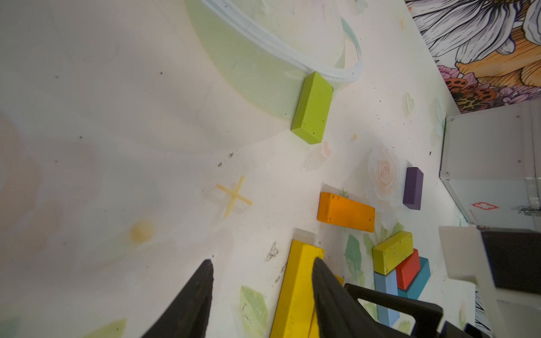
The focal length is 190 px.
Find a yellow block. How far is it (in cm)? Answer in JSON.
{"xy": [393, 250], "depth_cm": 25.3}
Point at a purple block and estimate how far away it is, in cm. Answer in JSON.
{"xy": [414, 174], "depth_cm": 31.1}
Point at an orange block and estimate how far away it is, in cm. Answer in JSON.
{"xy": [341, 211], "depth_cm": 19.6}
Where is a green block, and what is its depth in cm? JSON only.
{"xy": [308, 123], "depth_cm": 17.7}
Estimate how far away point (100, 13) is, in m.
0.108
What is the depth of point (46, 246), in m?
0.092
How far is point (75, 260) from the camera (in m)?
0.097
